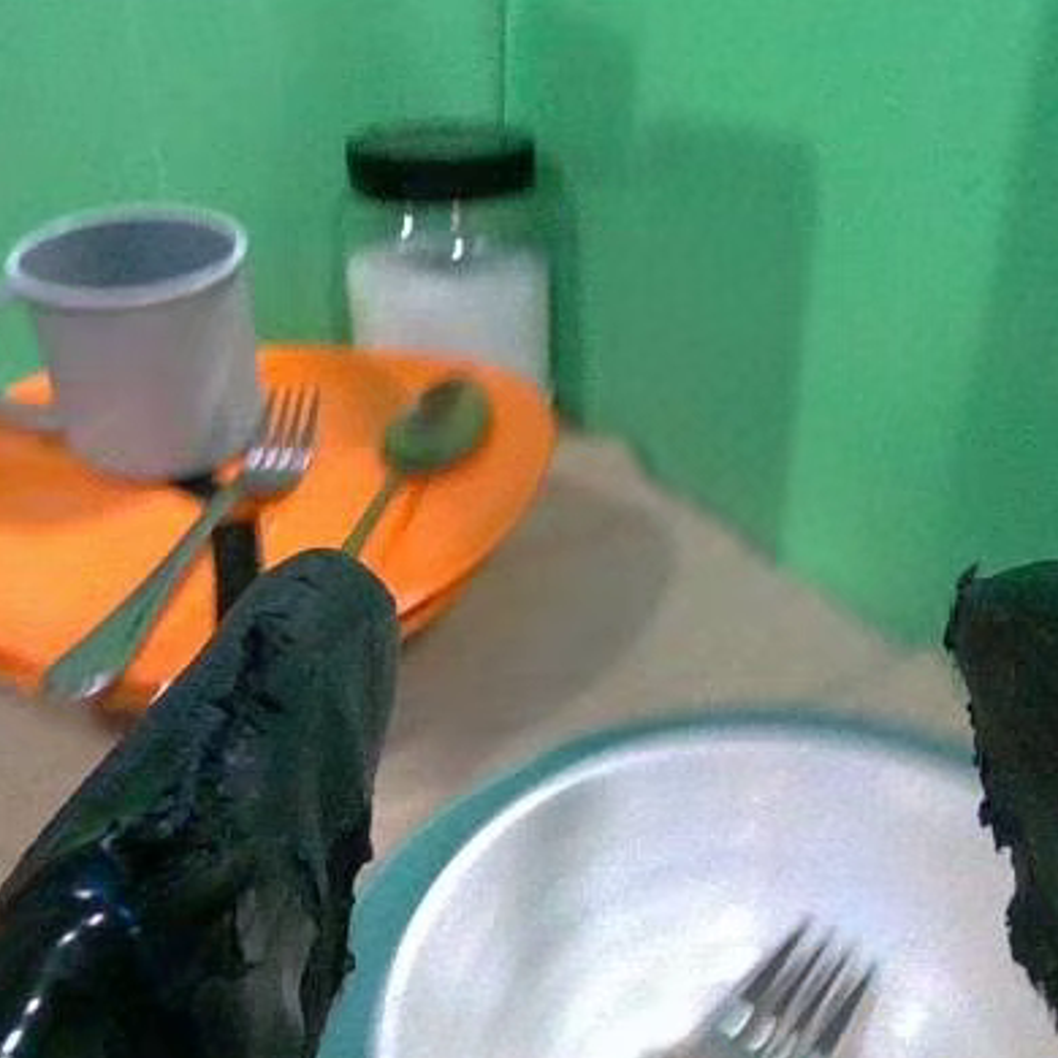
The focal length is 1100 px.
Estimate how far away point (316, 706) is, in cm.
7.6
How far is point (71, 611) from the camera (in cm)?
32.0
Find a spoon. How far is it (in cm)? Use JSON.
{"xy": [435, 432], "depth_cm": 38.7}
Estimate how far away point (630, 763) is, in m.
0.239
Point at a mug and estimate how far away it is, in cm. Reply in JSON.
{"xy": [134, 419], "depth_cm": 36.6}
